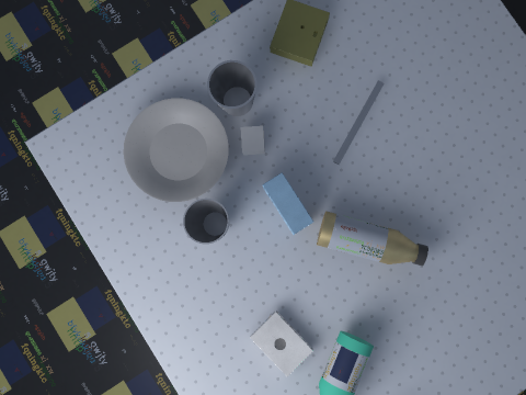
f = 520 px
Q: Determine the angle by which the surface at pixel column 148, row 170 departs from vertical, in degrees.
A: 62°
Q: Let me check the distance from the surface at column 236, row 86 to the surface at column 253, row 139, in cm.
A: 9.5 centimeters
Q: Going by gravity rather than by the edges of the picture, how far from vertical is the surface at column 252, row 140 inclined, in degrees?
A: 90°
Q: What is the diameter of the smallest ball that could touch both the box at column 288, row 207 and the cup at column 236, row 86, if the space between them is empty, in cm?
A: 10.3 centimeters
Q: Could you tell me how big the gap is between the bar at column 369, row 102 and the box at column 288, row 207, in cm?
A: 7.6 centimeters
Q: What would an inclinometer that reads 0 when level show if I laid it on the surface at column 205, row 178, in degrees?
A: 30°
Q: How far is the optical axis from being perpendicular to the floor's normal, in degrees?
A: 84°
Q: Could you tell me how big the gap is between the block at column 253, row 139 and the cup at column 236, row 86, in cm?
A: 2.0 centimeters
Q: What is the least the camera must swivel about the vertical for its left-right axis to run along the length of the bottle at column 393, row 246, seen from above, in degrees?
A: 15°
